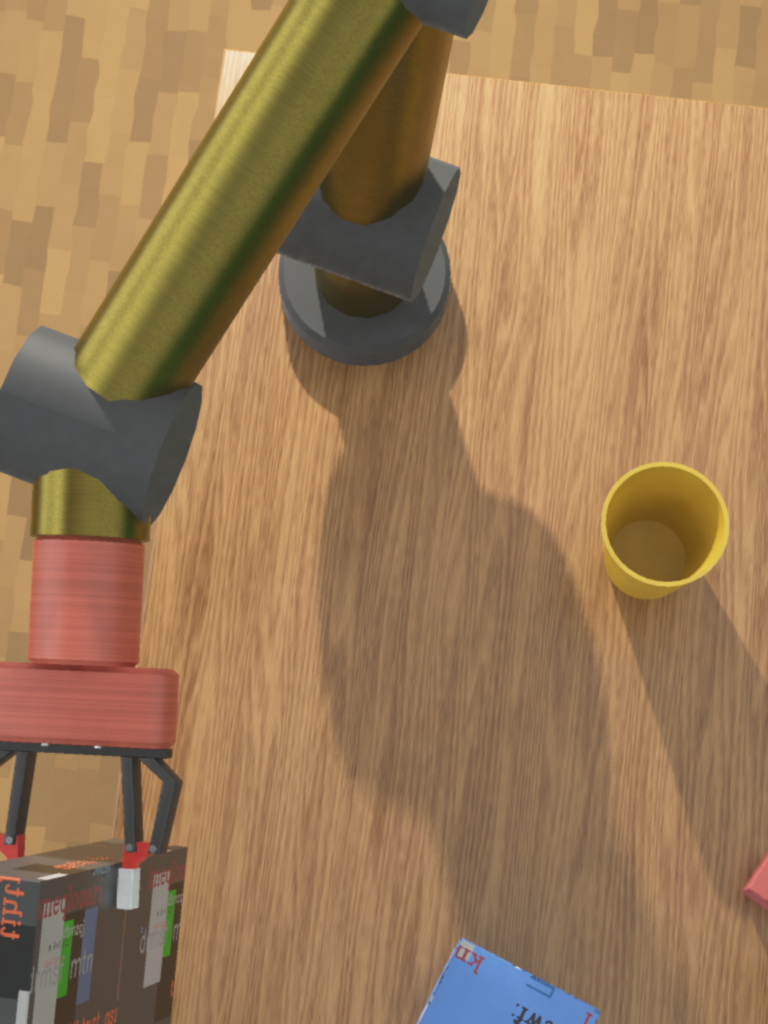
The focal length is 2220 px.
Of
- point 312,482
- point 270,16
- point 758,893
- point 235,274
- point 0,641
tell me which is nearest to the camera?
point 235,274

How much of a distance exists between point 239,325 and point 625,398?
0.29 m

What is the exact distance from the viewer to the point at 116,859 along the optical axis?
4.483ft

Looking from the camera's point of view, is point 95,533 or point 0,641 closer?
point 95,533

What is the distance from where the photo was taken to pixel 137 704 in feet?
4.40

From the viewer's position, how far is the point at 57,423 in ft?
4.37

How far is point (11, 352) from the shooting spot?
248.4cm

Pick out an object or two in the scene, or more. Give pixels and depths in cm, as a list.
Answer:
- cup [662, 529]: 160.2 cm

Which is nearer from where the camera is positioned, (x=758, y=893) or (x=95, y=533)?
(x=95, y=533)

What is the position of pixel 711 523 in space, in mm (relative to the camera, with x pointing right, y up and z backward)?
(226, -8, -1529)

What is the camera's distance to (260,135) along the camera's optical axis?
1278mm

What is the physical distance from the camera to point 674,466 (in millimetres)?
1509

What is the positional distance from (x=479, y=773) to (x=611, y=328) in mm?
346

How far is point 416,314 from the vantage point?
1.61 m

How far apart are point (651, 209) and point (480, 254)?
13.4 cm

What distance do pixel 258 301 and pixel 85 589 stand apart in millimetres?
380

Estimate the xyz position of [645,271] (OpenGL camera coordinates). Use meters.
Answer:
(0.195, 0.179, -1.654)

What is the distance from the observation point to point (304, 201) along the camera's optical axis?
131.0cm
